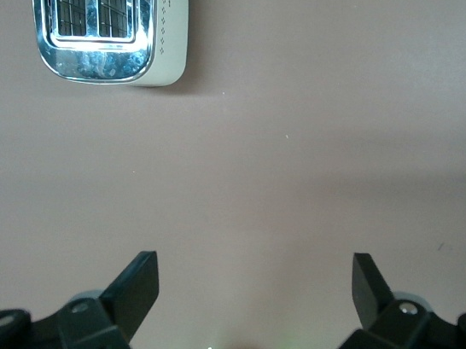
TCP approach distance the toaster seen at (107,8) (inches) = 11
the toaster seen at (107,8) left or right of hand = left
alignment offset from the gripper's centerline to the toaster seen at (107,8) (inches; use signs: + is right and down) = [-8, -9]
